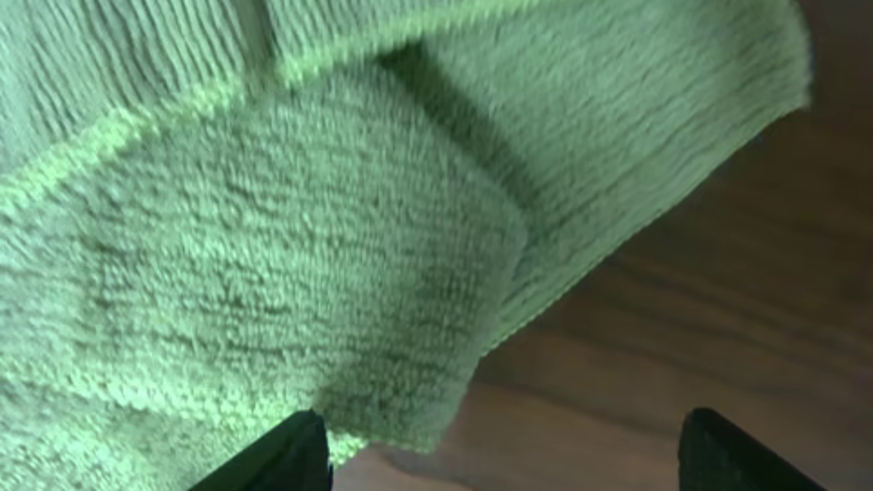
Question: How far do the fingertips need to slide left or right to match up with the cloth located at x=303, y=134? Tell me briefly.
Answer: Maybe 3.3 cm to the left.

Question: remaining fingertip advance to the cloth located at x=303, y=134? Tell me briefly.
Answer: 2.8 cm or so.

